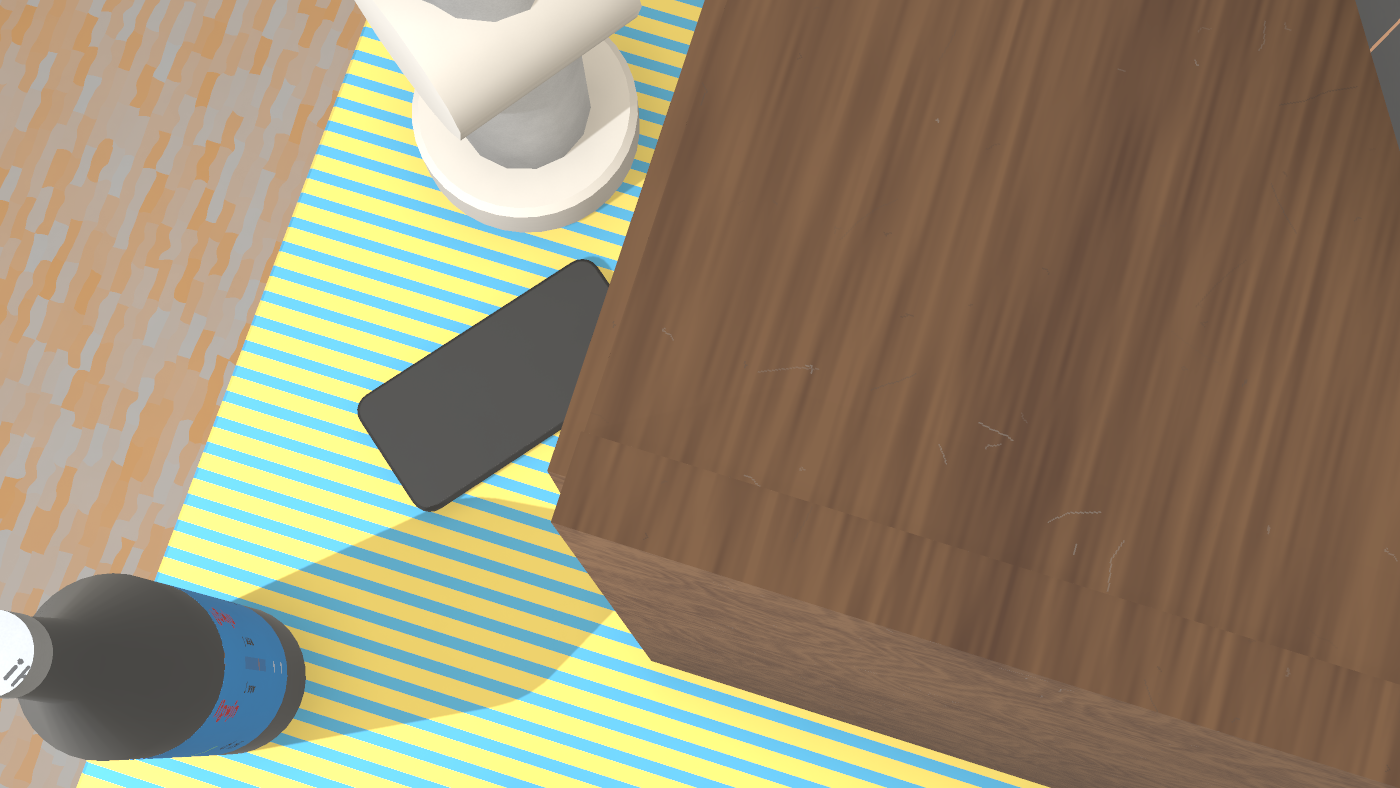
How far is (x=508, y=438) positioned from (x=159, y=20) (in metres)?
0.916

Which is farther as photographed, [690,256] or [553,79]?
[553,79]

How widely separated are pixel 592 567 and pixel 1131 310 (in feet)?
0.426

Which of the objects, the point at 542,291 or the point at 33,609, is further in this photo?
the point at 33,609

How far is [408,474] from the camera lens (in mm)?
878

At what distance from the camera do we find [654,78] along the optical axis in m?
0.931

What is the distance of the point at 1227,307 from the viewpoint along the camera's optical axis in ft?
0.974

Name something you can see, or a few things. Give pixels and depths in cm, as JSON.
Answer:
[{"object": "bottle", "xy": [149, 671], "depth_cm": 65.6}]

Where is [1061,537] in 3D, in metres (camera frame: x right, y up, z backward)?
(0.063, -0.025, -0.289)

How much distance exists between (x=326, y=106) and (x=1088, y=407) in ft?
4.549

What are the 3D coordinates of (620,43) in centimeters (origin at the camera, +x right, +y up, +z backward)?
(-4.5, 19.6, -93.5)

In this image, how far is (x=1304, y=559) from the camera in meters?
0.288

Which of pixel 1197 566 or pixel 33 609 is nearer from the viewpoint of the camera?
pixel 1197 566

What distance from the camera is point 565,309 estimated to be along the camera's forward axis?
0.896m

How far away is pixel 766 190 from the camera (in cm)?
30.1

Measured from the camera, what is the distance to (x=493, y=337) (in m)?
0.893

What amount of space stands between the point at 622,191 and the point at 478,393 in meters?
0.138

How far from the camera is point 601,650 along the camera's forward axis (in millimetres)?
868
